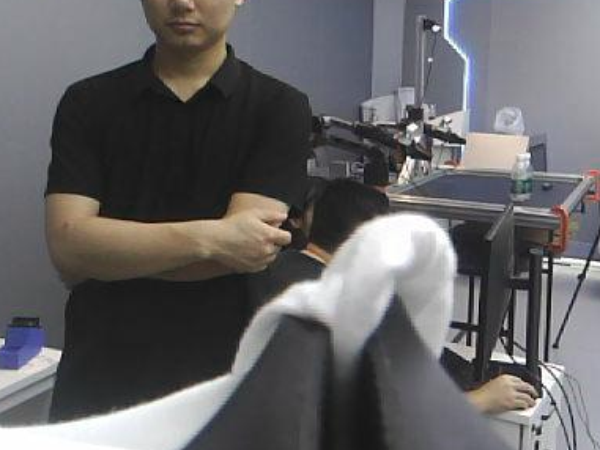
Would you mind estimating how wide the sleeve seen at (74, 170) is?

about 7.2 centimetres

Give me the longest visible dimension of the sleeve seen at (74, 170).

about 16.1 centimetres

